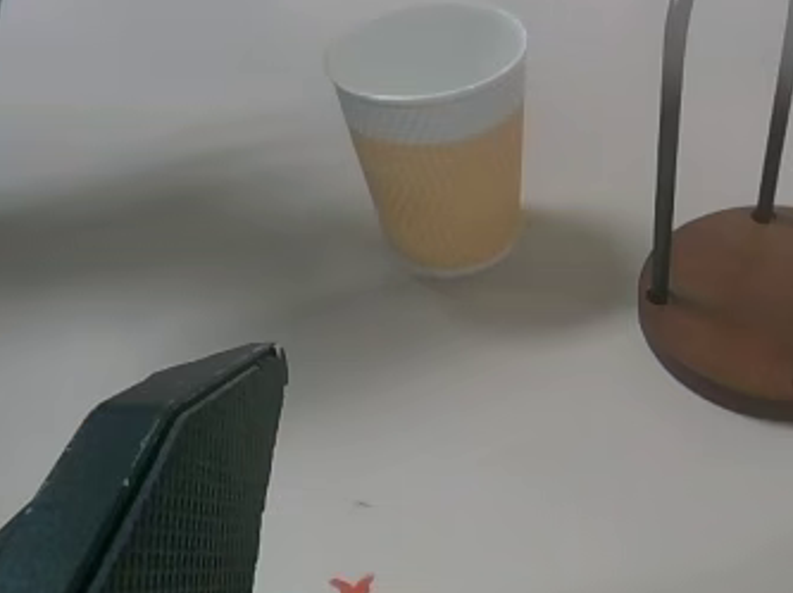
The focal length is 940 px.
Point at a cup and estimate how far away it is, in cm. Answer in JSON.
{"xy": [460, 65], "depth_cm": 34.7}
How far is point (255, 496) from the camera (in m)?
0.090
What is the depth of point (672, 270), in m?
0.353
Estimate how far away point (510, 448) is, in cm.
30.3
